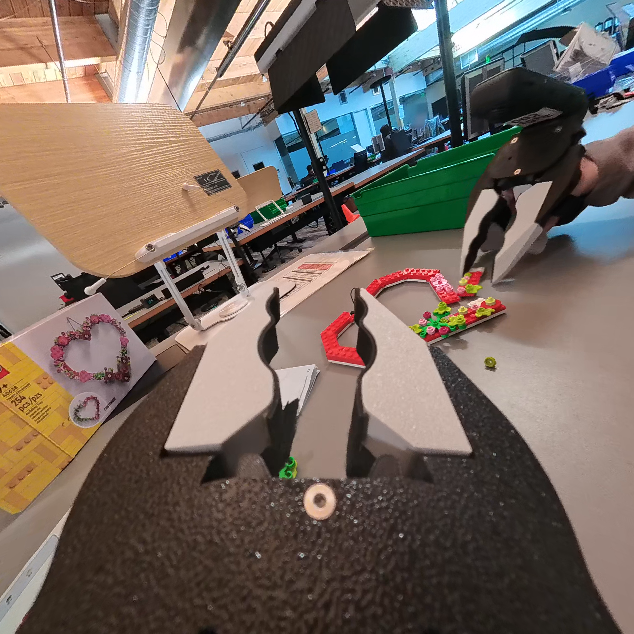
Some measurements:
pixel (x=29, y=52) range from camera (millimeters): 2897
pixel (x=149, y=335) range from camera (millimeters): 1574
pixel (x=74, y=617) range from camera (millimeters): 38
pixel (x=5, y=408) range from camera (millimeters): 267
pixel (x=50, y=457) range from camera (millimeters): 287
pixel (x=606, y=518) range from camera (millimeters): 115
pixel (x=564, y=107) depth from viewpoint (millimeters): 243
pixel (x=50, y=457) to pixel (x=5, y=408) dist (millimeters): 68
